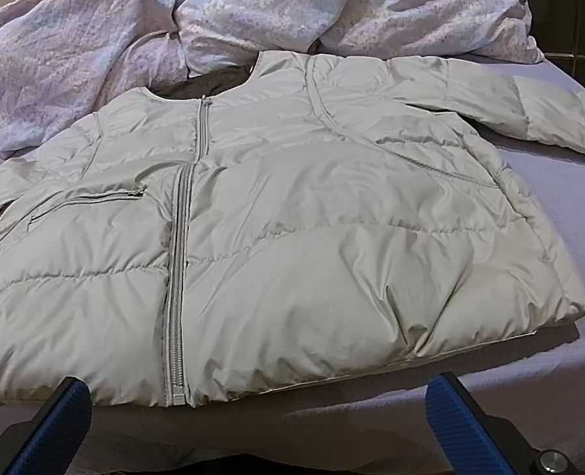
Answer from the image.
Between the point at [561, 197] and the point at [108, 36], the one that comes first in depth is the point at [561, 197].
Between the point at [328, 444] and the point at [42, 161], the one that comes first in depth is the point at [328, 444].
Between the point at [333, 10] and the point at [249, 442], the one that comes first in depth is the point at [249, 442].
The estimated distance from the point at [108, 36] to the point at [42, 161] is 0.236 m.
